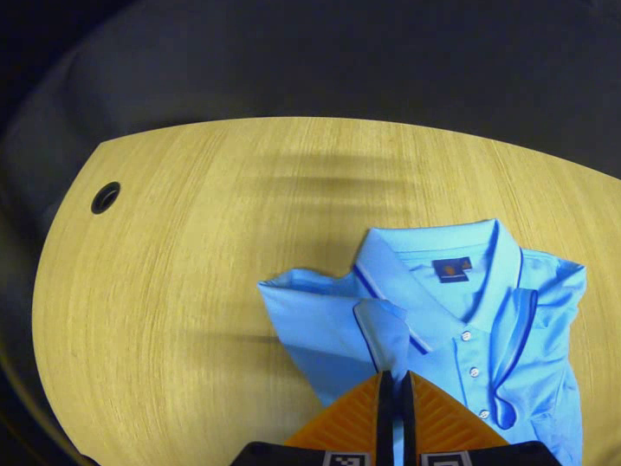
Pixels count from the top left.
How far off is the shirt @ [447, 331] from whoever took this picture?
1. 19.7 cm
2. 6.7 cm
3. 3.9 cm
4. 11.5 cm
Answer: 1
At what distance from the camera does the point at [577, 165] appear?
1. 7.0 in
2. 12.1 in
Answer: 2
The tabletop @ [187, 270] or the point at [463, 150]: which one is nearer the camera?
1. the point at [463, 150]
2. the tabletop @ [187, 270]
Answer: 2
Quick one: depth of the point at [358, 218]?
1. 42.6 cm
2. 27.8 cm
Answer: 2
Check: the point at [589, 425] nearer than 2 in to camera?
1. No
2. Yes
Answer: 1
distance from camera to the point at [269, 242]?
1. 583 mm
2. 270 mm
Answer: 2
